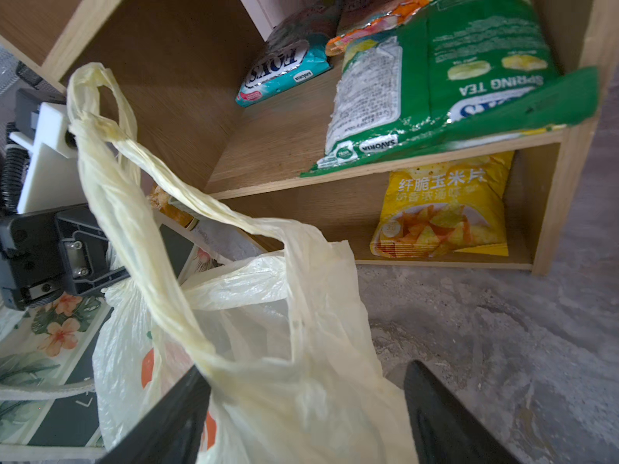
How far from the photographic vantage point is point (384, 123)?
143 mm

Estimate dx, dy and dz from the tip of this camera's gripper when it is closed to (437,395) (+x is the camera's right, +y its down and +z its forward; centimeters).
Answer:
(3.9, -0.5, -2.0)

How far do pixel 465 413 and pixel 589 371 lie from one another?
22.4 cm

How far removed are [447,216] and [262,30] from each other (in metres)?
0.415

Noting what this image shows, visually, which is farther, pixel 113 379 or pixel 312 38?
pixel 312 38

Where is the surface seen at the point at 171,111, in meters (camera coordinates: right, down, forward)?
(-0.145, -0.119, 0.267)

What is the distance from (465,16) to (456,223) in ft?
0.532

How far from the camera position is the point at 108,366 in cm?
21.1

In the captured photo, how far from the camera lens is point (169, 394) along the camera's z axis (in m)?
0.075

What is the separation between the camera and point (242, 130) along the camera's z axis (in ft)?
1.051

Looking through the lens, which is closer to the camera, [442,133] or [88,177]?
[88,177]

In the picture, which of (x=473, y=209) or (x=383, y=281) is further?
(x=383, y=281)

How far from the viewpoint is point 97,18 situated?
136 millimetres

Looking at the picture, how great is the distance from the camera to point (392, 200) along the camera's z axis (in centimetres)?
31.7

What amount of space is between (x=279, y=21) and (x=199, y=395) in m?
0.499

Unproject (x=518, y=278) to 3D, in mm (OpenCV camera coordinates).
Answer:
(200, 42, 251)

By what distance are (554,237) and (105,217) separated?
278 mm

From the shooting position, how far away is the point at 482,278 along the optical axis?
266mm

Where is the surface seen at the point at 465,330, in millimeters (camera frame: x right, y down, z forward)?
(150, 89, 252)

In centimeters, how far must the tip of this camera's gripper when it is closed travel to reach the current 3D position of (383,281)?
24.0

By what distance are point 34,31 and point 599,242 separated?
485mm

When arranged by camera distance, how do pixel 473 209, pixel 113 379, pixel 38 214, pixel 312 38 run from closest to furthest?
pixel 38 214 → pixel 113 379 → pixel 473 209 → pixel 312 38

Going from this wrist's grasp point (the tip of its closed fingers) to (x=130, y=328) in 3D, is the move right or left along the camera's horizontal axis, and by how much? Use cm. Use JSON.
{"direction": "left", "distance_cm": 14.2}

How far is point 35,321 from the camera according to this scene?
0.287 m

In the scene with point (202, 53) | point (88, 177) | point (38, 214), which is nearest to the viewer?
point (88, 177)

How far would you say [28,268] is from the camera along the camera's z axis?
7.37 inches

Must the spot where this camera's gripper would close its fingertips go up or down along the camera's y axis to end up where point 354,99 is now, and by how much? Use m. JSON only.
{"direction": "up", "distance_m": 0.128}
